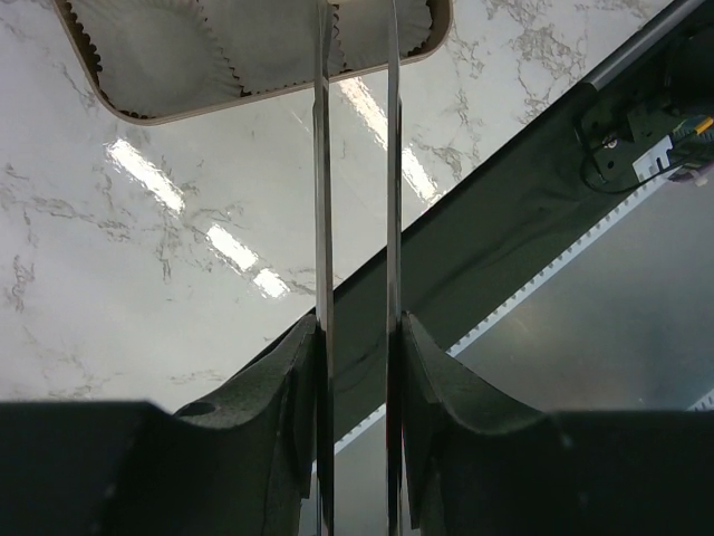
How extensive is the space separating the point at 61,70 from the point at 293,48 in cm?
12.7

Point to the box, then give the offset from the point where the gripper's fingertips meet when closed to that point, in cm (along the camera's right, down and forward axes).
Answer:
(252,56), offset (-6.0, -13.8, 9.3)

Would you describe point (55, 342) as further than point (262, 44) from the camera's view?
Yes

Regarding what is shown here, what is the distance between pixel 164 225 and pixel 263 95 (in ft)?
0.379

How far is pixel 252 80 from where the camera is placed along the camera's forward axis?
0.800 ft

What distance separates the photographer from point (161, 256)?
29.5 centimetres

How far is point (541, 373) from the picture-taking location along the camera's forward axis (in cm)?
45.3

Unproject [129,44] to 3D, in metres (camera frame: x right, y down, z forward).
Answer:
(-0.120, -0.116, 0.223)

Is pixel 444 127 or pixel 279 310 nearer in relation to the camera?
pixel 444 127

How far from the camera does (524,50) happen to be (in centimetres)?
30.9

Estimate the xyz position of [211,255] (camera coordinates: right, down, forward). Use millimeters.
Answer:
(-106, -10, 304)

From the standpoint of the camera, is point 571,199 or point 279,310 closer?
point 279,310

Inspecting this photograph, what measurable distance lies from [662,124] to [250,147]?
1.086 ft

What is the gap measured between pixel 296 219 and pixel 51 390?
214 mm

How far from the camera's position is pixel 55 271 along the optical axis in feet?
0.915

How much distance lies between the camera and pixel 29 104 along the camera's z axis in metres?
0.239

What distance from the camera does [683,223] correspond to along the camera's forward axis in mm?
424

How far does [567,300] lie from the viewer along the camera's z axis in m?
0.420
